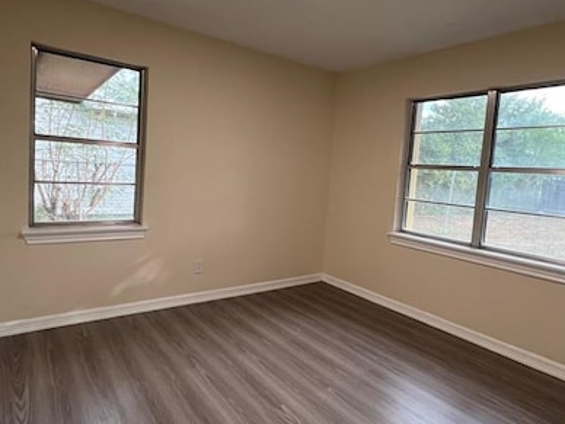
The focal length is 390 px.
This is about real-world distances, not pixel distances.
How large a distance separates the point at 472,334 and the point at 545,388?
668mm

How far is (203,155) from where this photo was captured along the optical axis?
354 centimetres

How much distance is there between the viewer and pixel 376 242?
12.8ft

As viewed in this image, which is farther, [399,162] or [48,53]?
[399,162]

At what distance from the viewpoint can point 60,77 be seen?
2.90m

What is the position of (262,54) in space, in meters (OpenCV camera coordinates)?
(-0.18, -1.55, 3.75)

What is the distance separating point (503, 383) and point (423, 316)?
100 centimetres

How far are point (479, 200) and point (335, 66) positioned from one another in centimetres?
205

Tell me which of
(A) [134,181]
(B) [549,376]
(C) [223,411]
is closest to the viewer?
(C) [223,411]

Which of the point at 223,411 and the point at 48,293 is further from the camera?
the point at 48,293

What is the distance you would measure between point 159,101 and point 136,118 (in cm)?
24

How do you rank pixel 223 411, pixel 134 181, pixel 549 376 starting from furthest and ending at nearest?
pixel 134 181
pixel 549 376
pixel 223 411

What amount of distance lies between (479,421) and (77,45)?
354 cm

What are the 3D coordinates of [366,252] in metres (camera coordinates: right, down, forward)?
(0.89, 0.42, 4.01)

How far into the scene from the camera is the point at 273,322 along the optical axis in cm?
327

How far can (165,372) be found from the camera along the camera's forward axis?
8.02 feet

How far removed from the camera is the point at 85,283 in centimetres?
312

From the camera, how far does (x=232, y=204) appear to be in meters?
3.80

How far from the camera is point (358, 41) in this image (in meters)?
3.21

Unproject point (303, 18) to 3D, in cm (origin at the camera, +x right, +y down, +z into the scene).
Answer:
(16, -145, 282)

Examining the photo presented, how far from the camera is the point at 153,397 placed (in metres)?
2.20

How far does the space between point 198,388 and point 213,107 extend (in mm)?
2326
